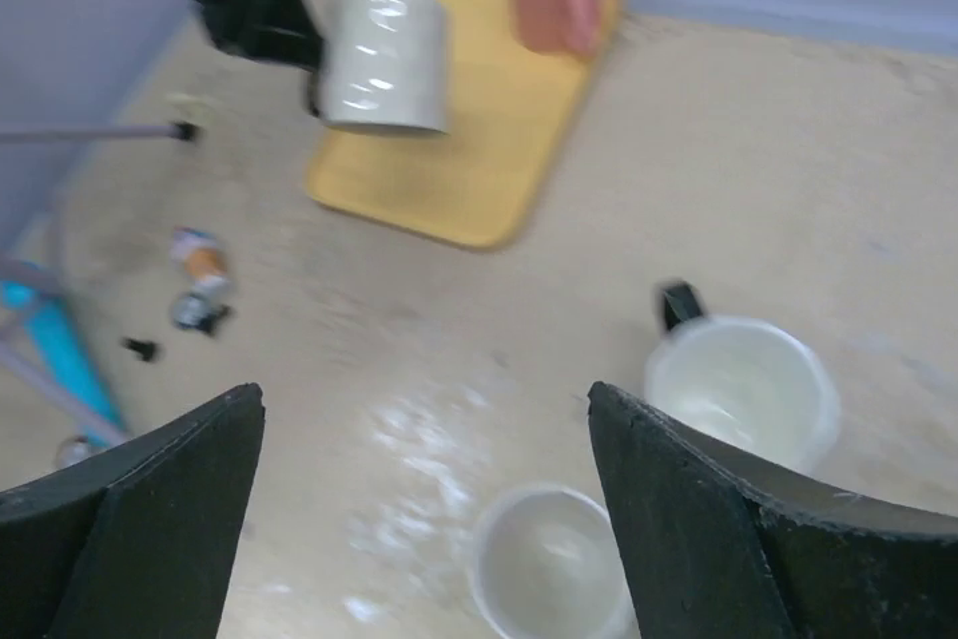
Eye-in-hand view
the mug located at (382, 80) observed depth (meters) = 0.405
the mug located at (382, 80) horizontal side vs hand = left
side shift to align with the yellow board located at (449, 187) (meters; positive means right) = +0.020
